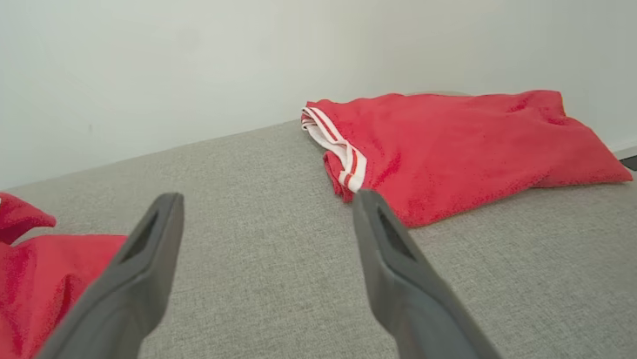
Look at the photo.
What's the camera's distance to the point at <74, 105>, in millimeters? 553 mm, roughly.
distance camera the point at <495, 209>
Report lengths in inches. Depth: 11.6 in.
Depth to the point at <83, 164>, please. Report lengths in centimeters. 58.7 cm or so.
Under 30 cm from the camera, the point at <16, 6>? no
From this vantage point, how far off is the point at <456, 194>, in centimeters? Depth: 28.8 cm.
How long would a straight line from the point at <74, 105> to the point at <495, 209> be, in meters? About 0.529 m apart.
